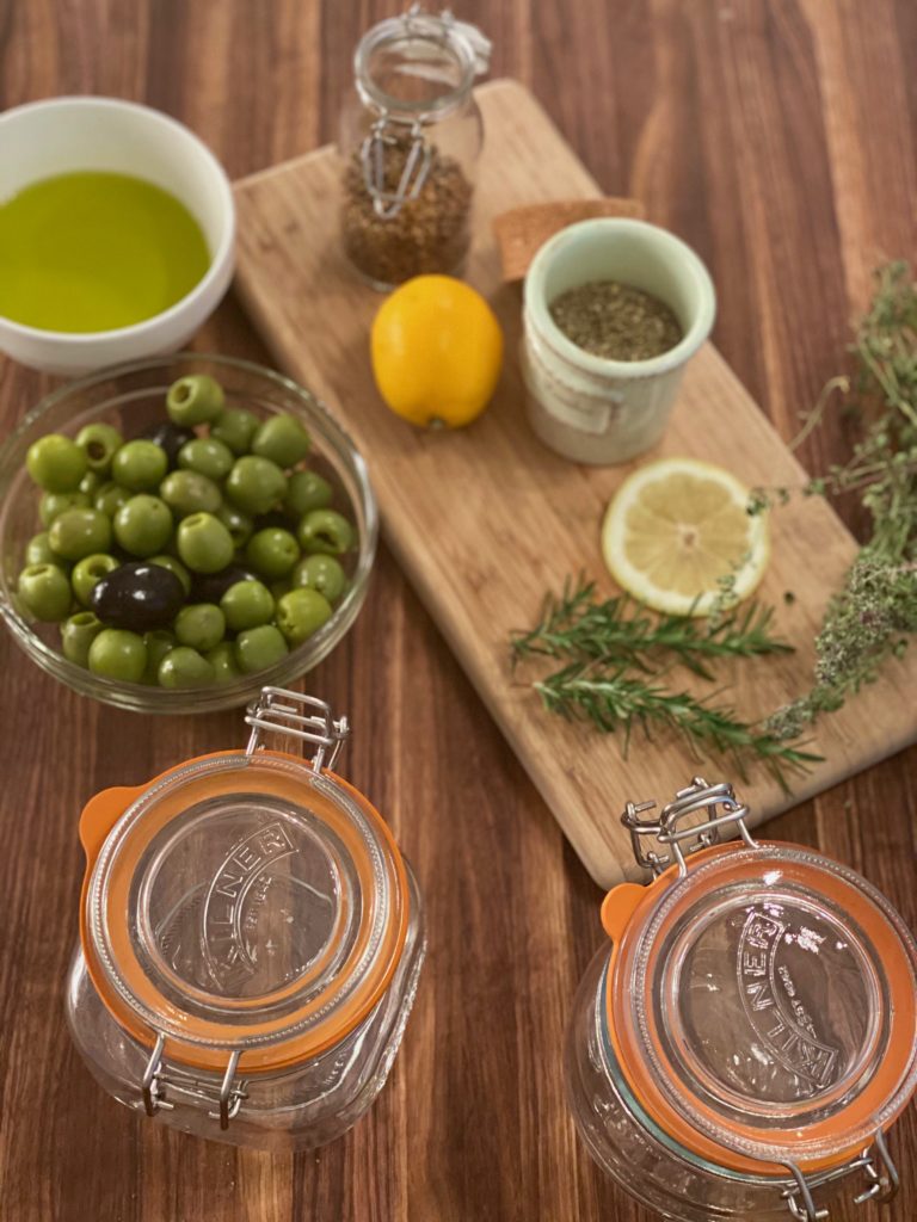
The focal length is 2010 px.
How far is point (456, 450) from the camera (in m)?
0.759
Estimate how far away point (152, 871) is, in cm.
61.4
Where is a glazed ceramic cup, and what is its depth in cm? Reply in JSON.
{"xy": [602, 384], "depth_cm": 71.2}
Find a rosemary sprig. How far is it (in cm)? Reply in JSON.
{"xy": [663, 711], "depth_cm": 71.0}
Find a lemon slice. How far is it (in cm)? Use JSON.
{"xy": [683, 536], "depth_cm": 73.8}
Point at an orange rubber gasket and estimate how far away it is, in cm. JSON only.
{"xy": [211, 1029], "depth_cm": 59.0}
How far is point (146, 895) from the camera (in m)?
0.610
